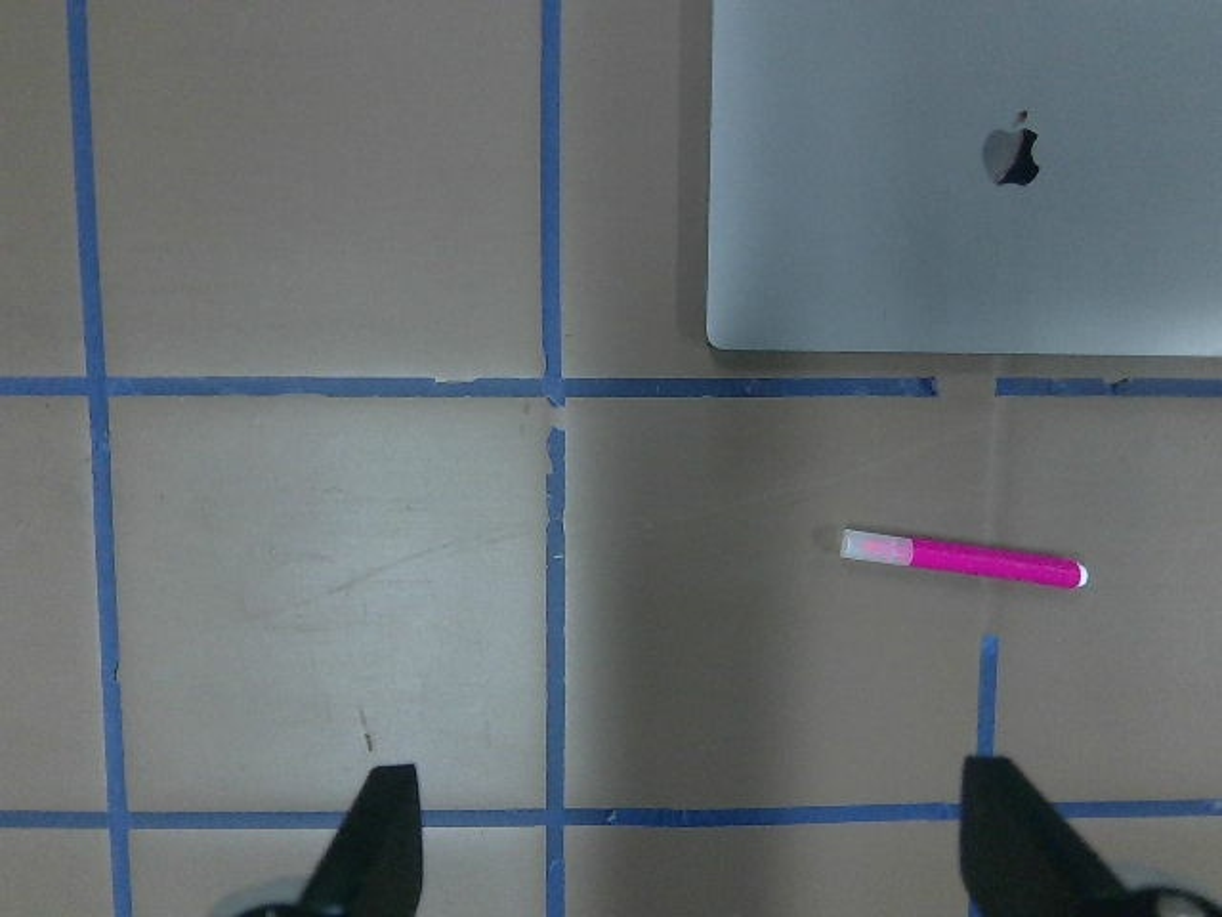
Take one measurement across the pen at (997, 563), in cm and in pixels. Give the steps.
Actual size ≈ 13.6 cm
Opposite edges: (838, 541), (1088, 576)
Size in pixels = √((1088 - 838)² + (576 - 541)²) = 252 px
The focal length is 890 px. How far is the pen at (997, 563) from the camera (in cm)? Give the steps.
Distance from the camera = focal length · actual size / size in pixels = 890 · 13.6 / 252 = 48.0 cm
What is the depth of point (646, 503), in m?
0.480
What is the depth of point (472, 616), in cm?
48.4
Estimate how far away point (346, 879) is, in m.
0.112
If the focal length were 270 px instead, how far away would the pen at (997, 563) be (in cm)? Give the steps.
Distance from the camera = focal length · actual size / size in pixels = 270 · 13.6 / 252 = 14.6 cm
